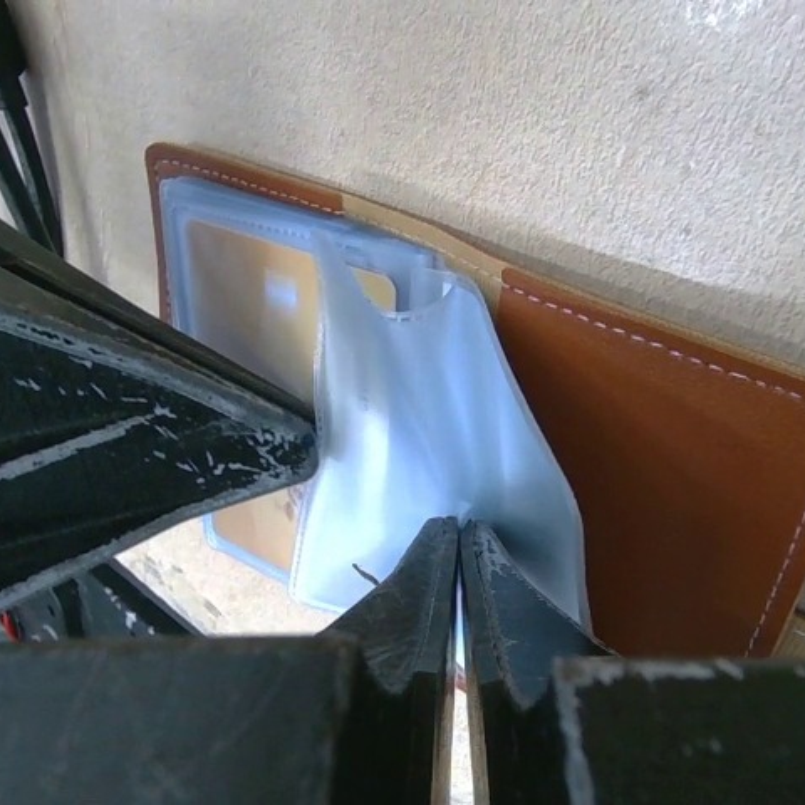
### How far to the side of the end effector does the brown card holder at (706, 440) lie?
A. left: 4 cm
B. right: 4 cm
B.

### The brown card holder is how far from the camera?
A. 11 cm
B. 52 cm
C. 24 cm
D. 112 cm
A.

